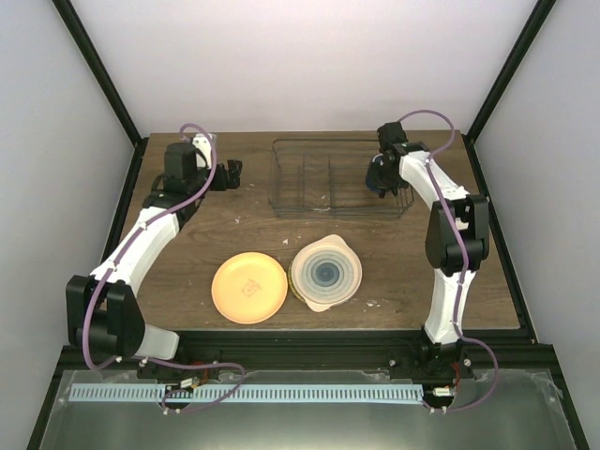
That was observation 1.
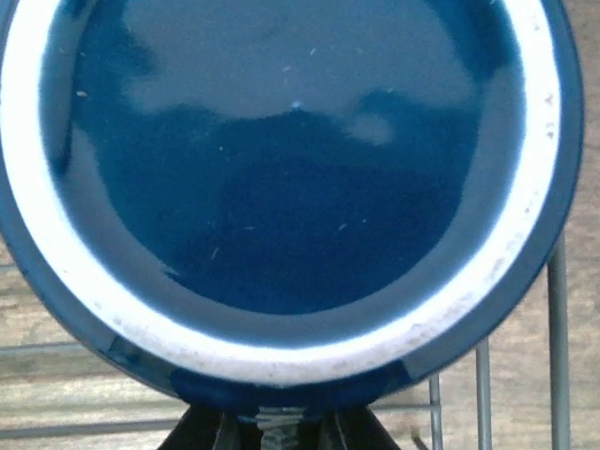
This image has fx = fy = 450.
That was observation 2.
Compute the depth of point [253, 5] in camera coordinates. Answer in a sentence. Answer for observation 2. Point [253, 5] sits about 7cm away.
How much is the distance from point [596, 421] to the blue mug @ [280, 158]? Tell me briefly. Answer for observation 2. Approximately 20cm.
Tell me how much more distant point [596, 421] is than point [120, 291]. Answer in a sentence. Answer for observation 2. Point [596, 421] sits 13cm further back.
